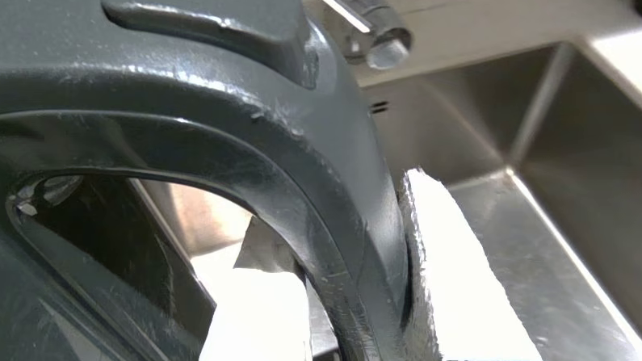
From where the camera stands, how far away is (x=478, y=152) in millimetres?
653

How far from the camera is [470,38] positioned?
0.570 m

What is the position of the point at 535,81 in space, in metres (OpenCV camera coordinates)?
(0.235, -0.107, 0.595)

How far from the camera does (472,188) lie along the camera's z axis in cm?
70.1

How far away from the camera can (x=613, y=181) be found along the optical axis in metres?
0.569

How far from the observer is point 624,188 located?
0.559 m

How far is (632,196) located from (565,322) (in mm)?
160

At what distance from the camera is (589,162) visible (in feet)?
1.941

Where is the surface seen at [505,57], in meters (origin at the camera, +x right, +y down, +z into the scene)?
(0.195, -0.129, 0.573)

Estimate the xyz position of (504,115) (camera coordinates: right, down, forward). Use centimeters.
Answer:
(20.9, -7.3, 61.5)

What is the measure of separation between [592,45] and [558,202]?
0.184 metres

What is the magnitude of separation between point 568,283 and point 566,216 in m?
0.079

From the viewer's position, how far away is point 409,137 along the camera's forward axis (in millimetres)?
592

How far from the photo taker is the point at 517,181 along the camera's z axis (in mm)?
704

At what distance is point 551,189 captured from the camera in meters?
0.655

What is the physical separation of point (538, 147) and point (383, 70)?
0.246m

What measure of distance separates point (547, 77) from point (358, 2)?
244mm
